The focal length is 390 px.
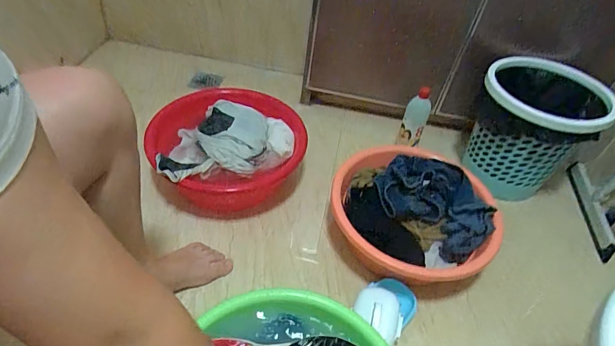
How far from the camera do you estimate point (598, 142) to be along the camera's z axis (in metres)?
0.991

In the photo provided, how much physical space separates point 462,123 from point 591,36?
352 millimetres

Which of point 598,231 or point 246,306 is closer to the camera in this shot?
point 246,306

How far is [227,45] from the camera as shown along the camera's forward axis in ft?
4.154

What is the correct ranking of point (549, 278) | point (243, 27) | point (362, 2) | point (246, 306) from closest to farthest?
point (246, 306), point (362, 2), point (549, 278), point (243, 27)

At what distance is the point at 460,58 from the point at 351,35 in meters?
0.274

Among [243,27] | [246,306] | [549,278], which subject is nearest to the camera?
[246,306]

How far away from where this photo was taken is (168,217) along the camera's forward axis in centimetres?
85.3

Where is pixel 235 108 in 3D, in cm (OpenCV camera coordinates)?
(-18.4, -16.3, 98.4)

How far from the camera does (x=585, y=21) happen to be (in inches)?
35.84

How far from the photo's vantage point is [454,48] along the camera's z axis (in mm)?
928

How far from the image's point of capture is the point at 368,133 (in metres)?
1.210

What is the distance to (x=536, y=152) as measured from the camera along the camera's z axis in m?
0.878

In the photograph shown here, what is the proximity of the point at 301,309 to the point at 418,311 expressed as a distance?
0.255 metres

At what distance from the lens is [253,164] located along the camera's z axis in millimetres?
880

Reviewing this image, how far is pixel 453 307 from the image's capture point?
0.788 metres

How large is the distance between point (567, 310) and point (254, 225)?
0.658m

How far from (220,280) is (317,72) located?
0.667 m

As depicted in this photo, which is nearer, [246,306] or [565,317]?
[246,306]

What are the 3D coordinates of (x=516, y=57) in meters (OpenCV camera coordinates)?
(0.486, -0.269, 0.935)

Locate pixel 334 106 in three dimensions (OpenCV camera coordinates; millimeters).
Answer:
(85, -209, 1241)

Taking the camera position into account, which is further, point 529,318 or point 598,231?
point 598,231

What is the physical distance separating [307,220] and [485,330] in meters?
0.418
